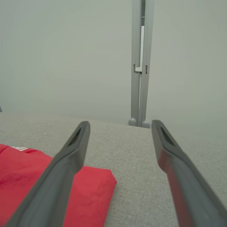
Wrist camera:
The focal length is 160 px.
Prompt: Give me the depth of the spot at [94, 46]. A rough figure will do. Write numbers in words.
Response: Seven hundred thirteen millimetres.

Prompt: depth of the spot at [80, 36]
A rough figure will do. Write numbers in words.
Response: Seven hundred seventeen millimetres.

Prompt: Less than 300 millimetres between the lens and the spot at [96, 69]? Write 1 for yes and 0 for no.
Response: 0

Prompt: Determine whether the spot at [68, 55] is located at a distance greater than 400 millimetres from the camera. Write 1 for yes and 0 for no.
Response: 1

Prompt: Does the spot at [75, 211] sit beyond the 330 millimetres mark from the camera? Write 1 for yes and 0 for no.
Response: 0

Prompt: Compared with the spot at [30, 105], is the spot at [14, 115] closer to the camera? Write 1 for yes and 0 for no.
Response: 1

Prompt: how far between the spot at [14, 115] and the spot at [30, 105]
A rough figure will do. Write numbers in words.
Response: Four hundred eighty-eight millimetres.

